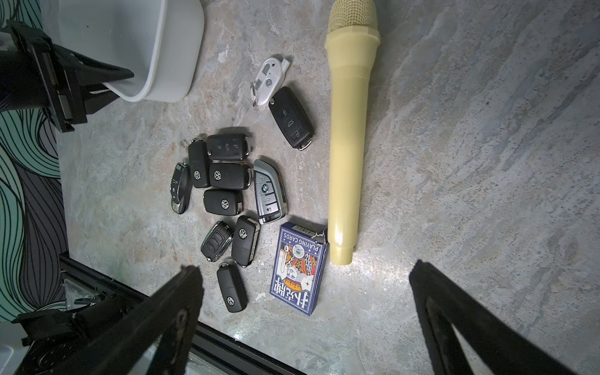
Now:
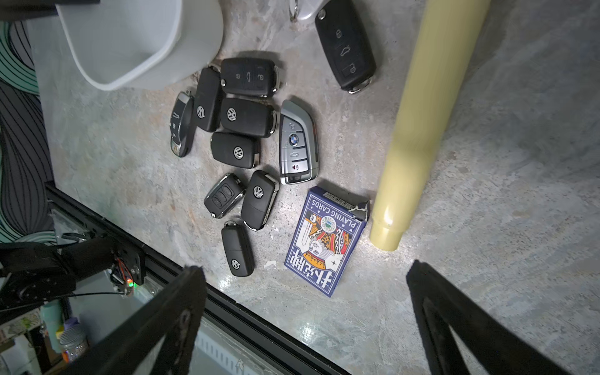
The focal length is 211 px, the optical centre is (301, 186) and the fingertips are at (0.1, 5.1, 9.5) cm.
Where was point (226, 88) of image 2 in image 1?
[212, 156]
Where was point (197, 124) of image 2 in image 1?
[193, 184]
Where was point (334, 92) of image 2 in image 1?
[290, 149]
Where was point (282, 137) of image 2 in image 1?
[257, 187]
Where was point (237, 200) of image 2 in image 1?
[227, 243]
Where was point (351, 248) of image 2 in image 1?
[320, 269]
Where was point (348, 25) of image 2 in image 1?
[289, 106]
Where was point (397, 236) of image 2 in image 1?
[349, 251]
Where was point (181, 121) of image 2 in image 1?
[179, 185]
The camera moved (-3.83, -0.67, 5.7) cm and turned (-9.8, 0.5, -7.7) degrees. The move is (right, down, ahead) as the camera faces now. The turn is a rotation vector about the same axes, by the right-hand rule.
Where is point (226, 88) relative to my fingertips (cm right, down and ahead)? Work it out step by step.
In image 1: (212, 156)
Lens distortion: small, but non-square pixels can throw off triangulation
Depth by eye ≈ 22.8 cm
Right of the camera ≈ -8.1 cm
Down from the camera ≈ -9.8 cm
From the fingertips = (right, down, depth) - fingertips = (-8.1, -9.8, 22.8) - (0.1, 5.1, 9.5) = (-8.2, -14.9, 13.3) cm
If I closed now, would that point be between the fingertips? no
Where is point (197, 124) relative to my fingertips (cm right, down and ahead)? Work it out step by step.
In image 1: (193, 184)
Lens distortion: small, but non-square pixels can throw off triangulation
Depth by eye ≈ 25.3 cm
Right of the camera ≈ -12.6 cm
Down from the camera ≈ -6.9 cm
From the fingertips = (right, down, depth) - fingertips = (-12.6, -6.9, 25.3) - (0.1, 5.1, 9.5) = (-12.7, -12.0, 15.8) cm
If I closed now, would that point be between the fingertips? no
